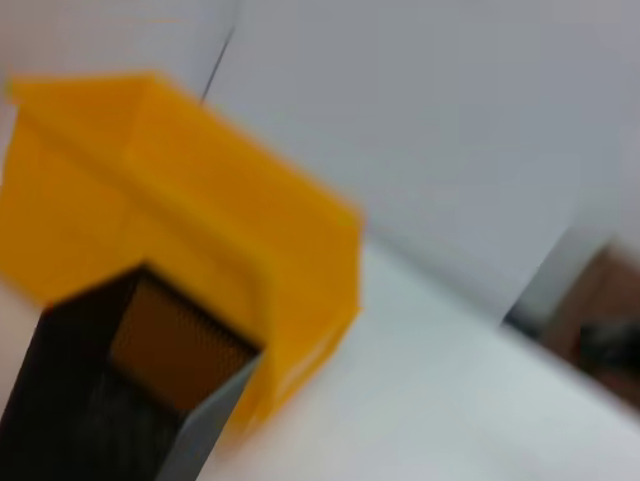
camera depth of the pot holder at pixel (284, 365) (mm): Not in view
